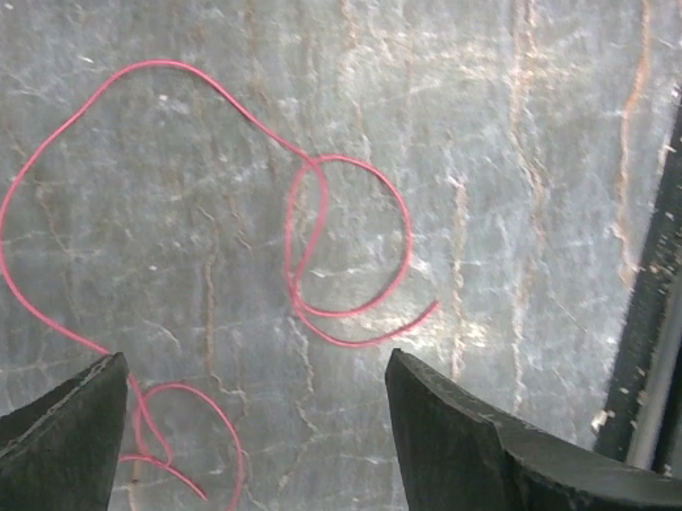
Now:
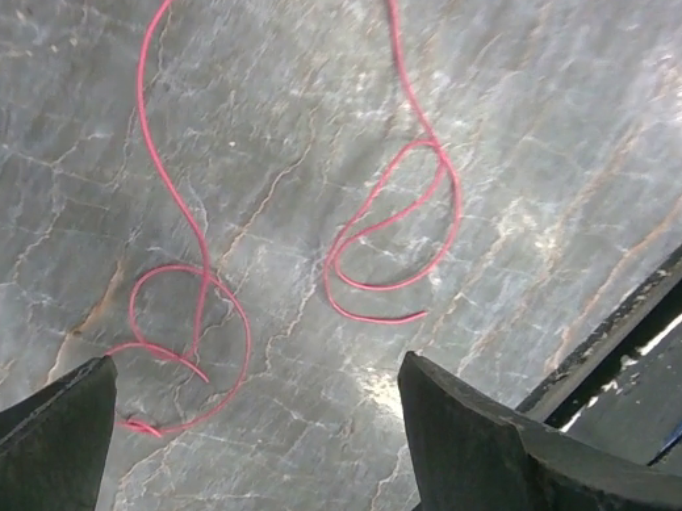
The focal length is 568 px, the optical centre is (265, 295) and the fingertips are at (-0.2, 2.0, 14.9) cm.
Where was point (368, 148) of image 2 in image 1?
[268, 198]
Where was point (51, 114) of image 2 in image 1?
[15, 330]
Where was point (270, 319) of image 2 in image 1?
[285, 387]
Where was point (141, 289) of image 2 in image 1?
[157, 421]
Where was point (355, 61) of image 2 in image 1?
[205, 142]
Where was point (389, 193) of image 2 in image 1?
[315, 221]
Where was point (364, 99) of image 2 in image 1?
[234, 164]
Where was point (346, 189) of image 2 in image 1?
[273, 243]
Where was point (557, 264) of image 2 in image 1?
[546, 174]
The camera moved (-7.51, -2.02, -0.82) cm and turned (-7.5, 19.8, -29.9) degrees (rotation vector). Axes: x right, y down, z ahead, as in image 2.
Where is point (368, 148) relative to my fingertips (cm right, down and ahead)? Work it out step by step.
Same point in image 1: (268, 198)
Lens distortion: small
Corrected for the turn = (268, 198) rotated by (7.5, -19.8, 29.9) degrees = (144, 79)
Parallax in x = 144 − 368 = -224 px
Pixels from centre = 144 − 265 = -121 px
Depth = (focal length × move right − pixels from centre × move ahead) / parallax = (568 × (-7.51) − (-121) × (-0.82)) / (-224) = (-4265.68 − 99.22) / (-224) = -4364.9 / (-224) = 19.5 cm
Right of the camera = (x − centre x) × depth / focal length = (368 − 265) × 19.5 / 568 = 3.5 cm
Down from the camera = (y − centre y) × depth / focal length = (148 − 295) × 19.5 / 568 = -5.0 cm
From the fingertips = (right, down, depth) − fingertips = (3.5, -5.0, 19.5) − (-0.2, 2.0, 14.9) = (3.7, -7.0, 4.6) cm
Is that point where the fingertips would close? no
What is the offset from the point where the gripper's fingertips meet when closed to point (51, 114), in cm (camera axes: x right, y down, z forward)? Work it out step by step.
Same point in image 1: (15, 330)
Lens distortion: small
Corrected for the turn = (15, 330) rotated by (7.5, -19.8, 29.9) degrees = (-229, 32)
Parallax in x = -229 − 51 = -280 px
Pixels from centre = -229 − 265 = -494 px
Depth = (focal length × move right − pixels from centre × move ahead) / parallax = (568 × (-7.51) − (-494) × (-0.82)) / (-280) = (-4265.68 − 405.08) / (-280) = -4670.76 / (-280) = 16.7 cm
Right of the camera = (x − centre x) × depth / focal length = (51 − 265) × 16.7 / 568 = -6.3 cm
Down from the camera = (y − centre y) × depth / focal length = (114 − 295) × 16.7 / 568 = -5.3 cm
From the fingertips = (right, down, depth) − fingertips = (-6.3, -5.3, 16.7) − (-0.2, 2.0, 14.9) = (-6.1, -7.3, 1.8) cm
Is that point where the fingertips would close? no
